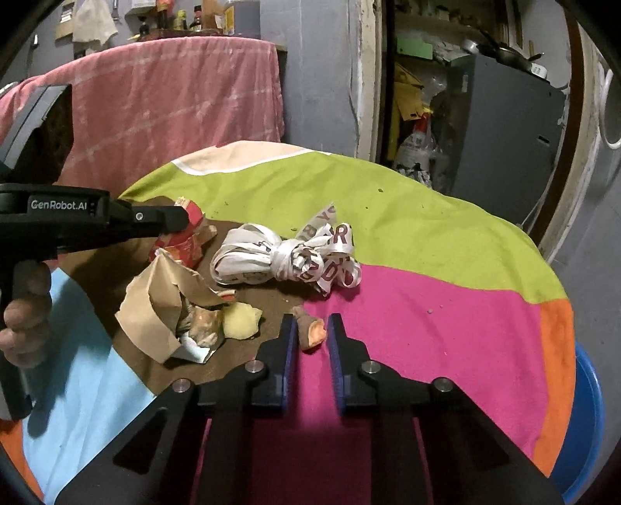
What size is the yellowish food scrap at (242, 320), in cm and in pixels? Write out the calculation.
Physical span ≈ 2.1 cm
Opposite edges: (242, 302), (242, 340)
Apparent span = 340 − 302 = 38 px
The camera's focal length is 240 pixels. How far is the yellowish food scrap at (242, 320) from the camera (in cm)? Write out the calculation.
Depth = focal length × physical span / apparent span = 240 × 2.1 / 38 = 13.3 cm
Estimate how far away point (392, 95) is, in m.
1.04
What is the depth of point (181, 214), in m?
0.15
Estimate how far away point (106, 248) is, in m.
0.17
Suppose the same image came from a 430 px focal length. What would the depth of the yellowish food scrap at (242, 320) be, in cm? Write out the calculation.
Depth = focal length × physical span / apparent span = 430 × 2.1 / 38 = 23.8 cm
